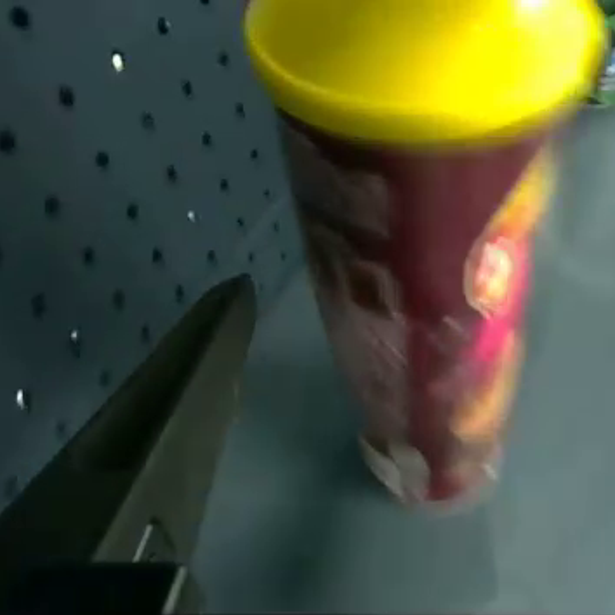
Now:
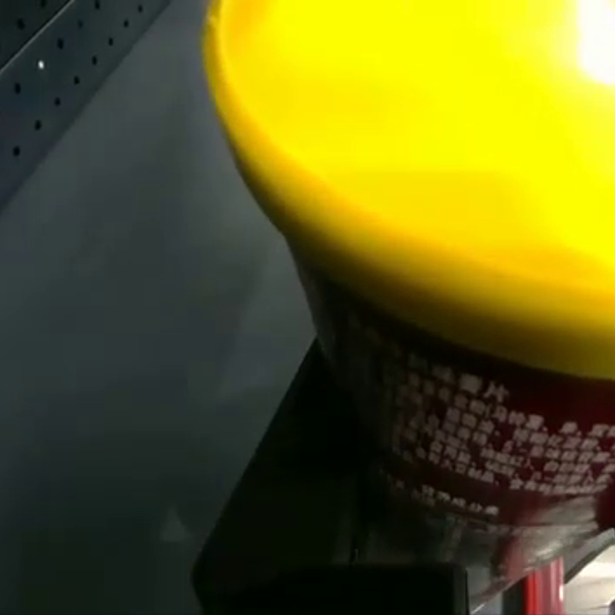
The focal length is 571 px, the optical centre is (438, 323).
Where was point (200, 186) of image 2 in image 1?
hidden
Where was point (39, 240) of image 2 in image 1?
hidden
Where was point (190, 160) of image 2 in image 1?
hidden
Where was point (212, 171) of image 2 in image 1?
hidden
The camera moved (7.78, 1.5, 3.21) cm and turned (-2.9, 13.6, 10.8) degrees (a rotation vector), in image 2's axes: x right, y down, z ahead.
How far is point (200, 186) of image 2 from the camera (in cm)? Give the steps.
Same point in image 1: hidden, so can't triangulate
Depth by eye: about 31.5 cm
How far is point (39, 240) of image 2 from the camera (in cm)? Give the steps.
Same point in image 1: hidden, so can't triangulate
Depth by eye: about 28.8 cm
